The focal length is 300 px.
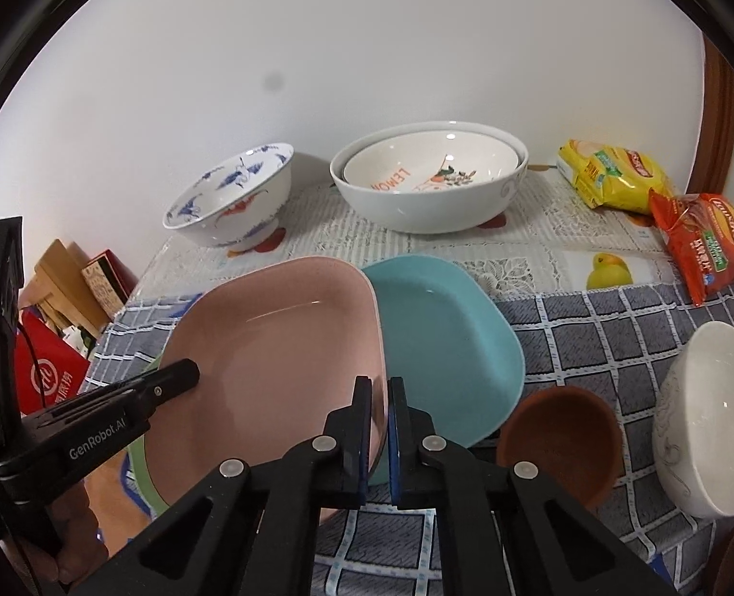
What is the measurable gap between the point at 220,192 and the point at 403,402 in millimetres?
406

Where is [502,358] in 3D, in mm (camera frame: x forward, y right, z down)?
(155, 78, 34)

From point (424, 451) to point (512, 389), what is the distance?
0.091m

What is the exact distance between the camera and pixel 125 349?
0.265m

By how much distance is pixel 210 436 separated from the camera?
14.1 centimetres

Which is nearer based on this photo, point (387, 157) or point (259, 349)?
point (259, 349)

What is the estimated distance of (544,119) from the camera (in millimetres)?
294

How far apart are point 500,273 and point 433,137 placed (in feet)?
0.698

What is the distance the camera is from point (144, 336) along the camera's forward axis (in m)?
0.266

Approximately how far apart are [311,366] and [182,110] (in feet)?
1.453

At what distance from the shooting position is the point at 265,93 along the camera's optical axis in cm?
31.2

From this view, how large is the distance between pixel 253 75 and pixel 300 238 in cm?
24.6

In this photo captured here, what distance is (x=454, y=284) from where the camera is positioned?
7.76 inches

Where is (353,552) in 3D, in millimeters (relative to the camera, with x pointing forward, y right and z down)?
(113, -9, 134)

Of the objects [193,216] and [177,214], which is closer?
[177,214]

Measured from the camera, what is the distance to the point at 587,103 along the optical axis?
0.254 metres

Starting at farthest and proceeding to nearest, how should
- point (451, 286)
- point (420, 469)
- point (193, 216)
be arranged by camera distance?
point (193, 216), point (451, 286), point (420, 469)

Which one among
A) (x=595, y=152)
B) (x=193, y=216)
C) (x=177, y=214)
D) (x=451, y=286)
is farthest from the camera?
(x=193, y=216)

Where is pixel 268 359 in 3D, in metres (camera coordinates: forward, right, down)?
(0.162, -0.057, 0.035)

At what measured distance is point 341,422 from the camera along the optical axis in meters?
0.086

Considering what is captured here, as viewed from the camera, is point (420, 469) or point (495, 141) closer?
point (420, 469)

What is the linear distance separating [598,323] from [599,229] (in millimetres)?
134

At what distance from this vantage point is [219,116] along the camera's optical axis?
13.09 inches
